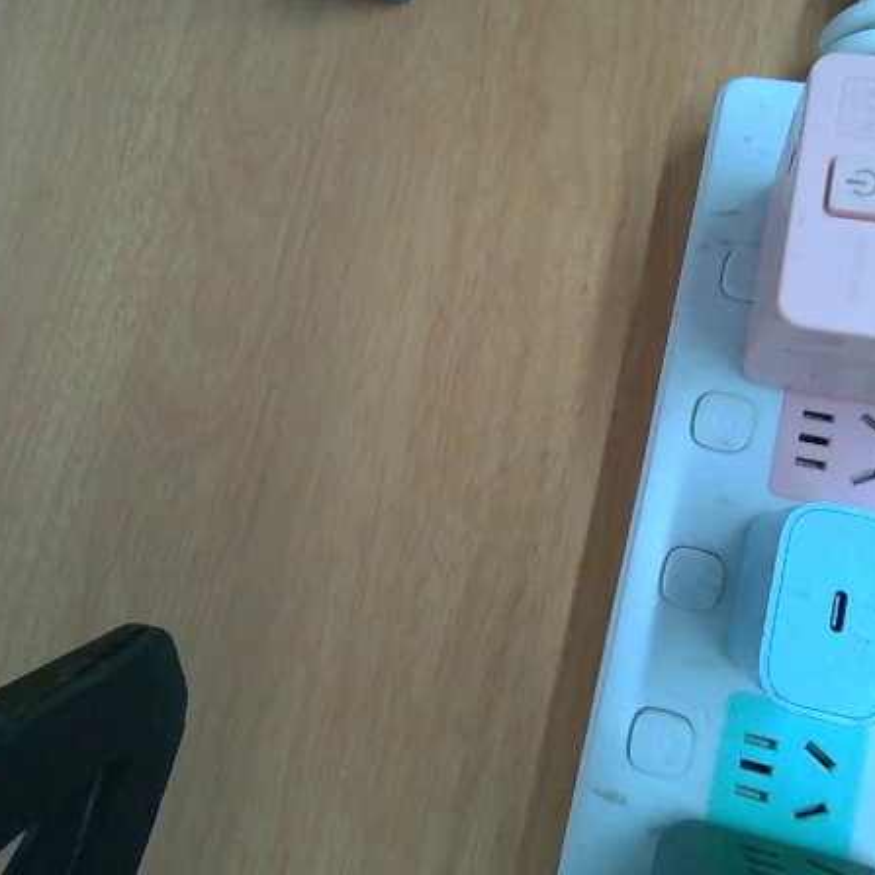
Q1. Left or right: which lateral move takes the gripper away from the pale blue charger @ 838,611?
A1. left

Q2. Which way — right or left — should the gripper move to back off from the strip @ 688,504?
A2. left

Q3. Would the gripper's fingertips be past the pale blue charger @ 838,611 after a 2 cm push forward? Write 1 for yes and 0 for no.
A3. 0

